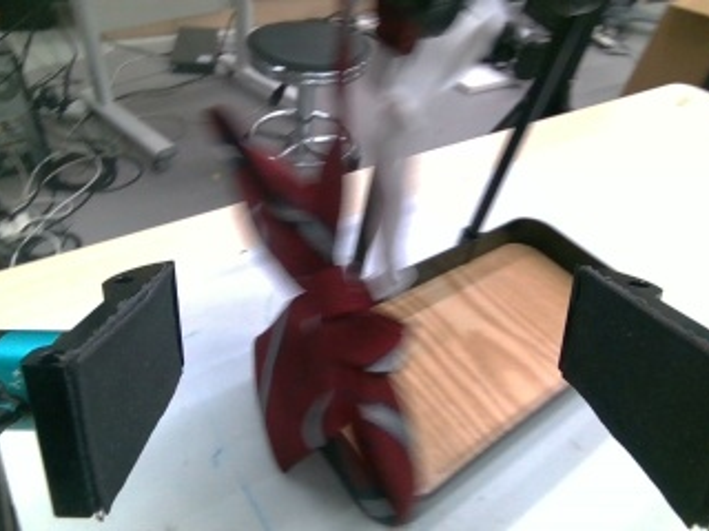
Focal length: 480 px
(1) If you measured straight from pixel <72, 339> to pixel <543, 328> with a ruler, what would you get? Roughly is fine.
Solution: 261mm
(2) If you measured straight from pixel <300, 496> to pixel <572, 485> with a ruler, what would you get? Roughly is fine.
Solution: 124mm
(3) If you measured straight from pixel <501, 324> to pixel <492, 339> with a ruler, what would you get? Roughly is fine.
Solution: 15mm
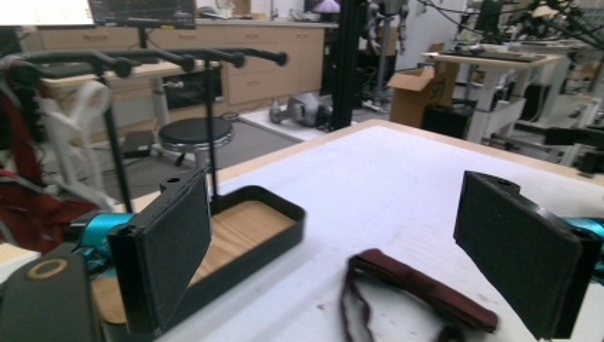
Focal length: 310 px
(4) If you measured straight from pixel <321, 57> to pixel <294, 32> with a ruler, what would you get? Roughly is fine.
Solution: 526mm
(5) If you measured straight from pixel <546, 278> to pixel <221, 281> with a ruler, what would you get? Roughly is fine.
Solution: 239mm
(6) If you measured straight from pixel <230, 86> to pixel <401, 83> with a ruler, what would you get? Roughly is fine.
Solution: 1544mm
